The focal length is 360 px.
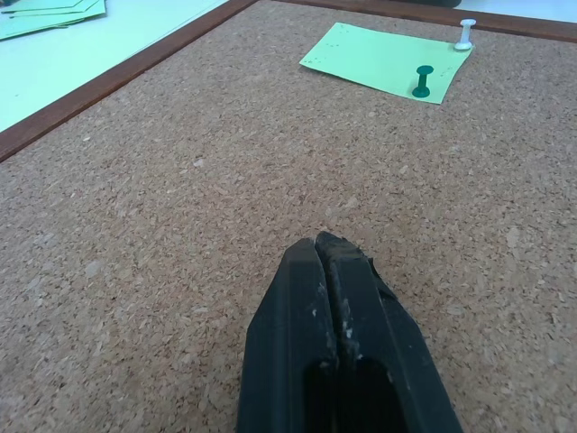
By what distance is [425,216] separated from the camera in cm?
11.4

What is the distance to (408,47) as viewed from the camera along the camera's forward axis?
0.186 m

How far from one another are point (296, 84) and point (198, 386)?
0.454 feet

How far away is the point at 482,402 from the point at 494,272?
3.6 cm

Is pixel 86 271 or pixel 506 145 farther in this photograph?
pixel 506 145

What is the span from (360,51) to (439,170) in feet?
0.309

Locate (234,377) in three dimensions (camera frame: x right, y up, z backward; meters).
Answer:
(-0.013, -0.039, -0.087)

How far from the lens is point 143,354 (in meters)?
0.092

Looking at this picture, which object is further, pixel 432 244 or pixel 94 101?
pixel 94 101

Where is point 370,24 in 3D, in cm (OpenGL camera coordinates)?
(4.8, 11.5, -21.0)

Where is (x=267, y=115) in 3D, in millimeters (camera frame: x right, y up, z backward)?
(-10, 45, -156)

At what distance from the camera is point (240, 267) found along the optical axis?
0.107 m

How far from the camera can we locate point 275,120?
153 millimetres

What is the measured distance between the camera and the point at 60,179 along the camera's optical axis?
13.9cm

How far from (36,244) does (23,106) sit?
14.0 cm

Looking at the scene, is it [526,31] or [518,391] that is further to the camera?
[526,31]

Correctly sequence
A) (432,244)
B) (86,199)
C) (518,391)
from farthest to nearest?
(86,199)
(432,244)
(518,391)

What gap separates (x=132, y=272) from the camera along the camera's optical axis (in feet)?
0.355

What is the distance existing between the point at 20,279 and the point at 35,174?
53mm

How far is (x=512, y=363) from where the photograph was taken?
0.084 metres

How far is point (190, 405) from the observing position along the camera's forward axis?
0.274 ft

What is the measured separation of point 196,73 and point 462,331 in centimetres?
17.0

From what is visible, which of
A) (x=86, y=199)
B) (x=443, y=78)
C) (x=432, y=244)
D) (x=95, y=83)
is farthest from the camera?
(x=95, y=83)
